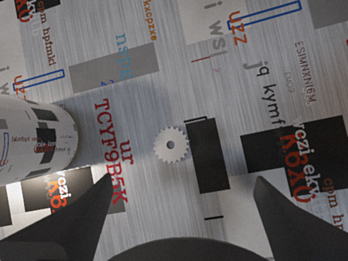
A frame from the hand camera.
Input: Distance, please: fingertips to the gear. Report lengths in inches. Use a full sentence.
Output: The gear lies roughly 2.6 in from the fingertips.
